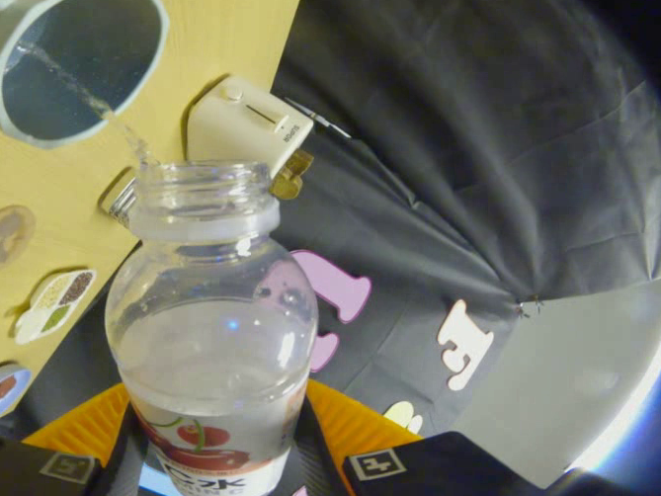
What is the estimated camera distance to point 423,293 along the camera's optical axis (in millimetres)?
1040

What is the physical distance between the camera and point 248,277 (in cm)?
8.5

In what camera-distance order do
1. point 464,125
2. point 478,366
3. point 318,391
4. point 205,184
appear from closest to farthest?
point 205,184 → point 318,391 → point 464,125 → point 478,366

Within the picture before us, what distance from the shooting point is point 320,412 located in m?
0.112

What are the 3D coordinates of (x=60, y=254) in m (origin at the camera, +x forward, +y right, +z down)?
(0.339, -0.372, 0.010)

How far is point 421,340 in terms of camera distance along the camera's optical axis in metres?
1.005

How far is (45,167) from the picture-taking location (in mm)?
204

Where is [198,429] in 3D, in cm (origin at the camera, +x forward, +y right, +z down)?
(7.9, -3.5, 6.5)

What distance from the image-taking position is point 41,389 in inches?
19.69

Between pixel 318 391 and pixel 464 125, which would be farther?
pixel 464 125

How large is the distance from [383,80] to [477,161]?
36.7cm

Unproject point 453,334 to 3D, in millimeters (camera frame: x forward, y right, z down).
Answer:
(1071, 460, 338)

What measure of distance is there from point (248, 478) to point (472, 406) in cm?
133.4

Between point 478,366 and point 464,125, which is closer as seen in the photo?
point 464,125

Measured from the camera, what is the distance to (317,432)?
98 millimetres

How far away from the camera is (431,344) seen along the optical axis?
102.1 centimetres

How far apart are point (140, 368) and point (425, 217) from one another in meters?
1.120

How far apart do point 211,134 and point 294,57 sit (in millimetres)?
614

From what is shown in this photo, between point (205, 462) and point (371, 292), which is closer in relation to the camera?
point (205, 462)

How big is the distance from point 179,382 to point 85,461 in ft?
0.138

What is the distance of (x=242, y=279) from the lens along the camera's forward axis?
0.277 feet

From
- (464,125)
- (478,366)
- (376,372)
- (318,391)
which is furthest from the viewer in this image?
(478,366)

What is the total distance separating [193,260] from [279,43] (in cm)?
60.0
